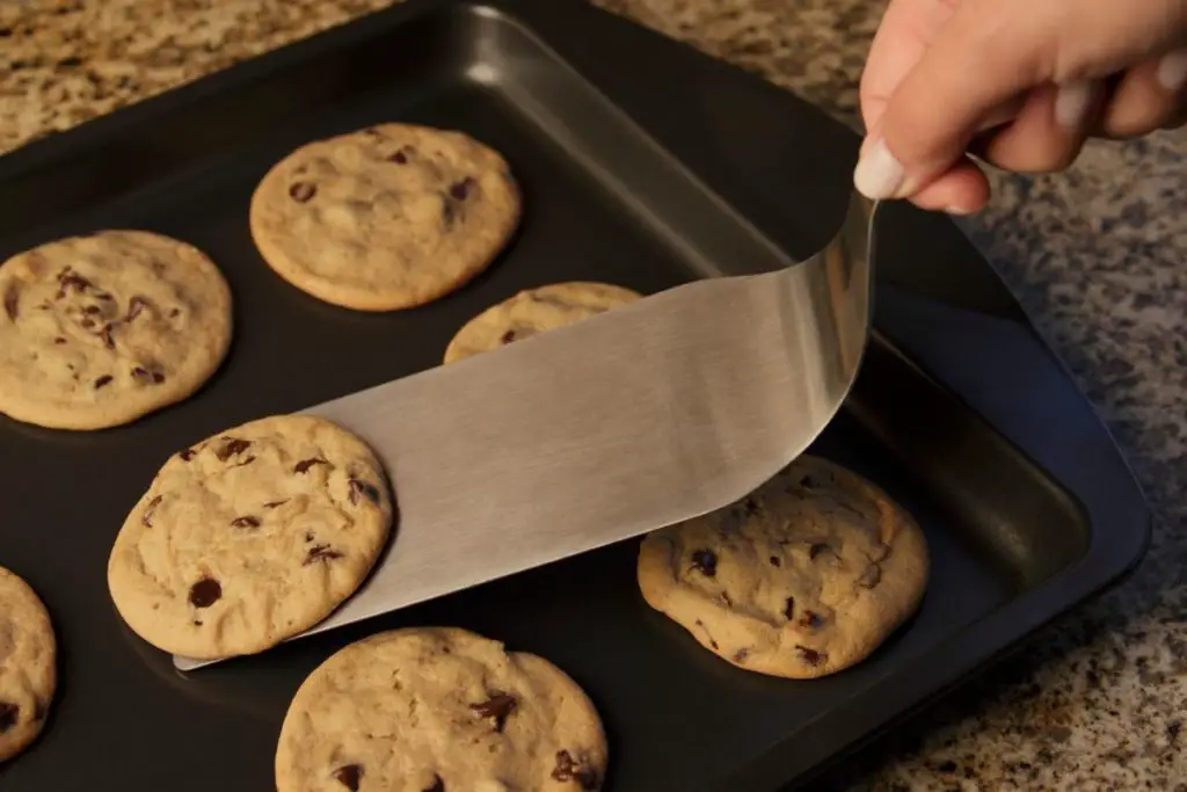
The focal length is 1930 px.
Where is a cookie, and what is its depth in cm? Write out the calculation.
Pixel: (249, 537)
Edge pixels: (121, 615), (378, 460)
Apparent span = √((378 − 121)² + (615 − 460)²) = 300 px
True span ≈ 7.0 cm
Depth = focal length × true span / apparent span = 1930 × 7.0 / 300 = 45.0 cm
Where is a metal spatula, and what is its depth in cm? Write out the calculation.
Pixel: (606, 424)
Edge pixels: (175, 661), (868, 305)
Apparent span = √((868 − 175)² + (661 − 305)²) = 779 px
True span ≈ 18.1 cm
Depth = focal length × true span / apparent span = 1930 × 18.1 / 779 = 44.8 cm
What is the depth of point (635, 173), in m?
0.531
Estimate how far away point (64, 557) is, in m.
0.462
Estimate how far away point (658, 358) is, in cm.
45.7
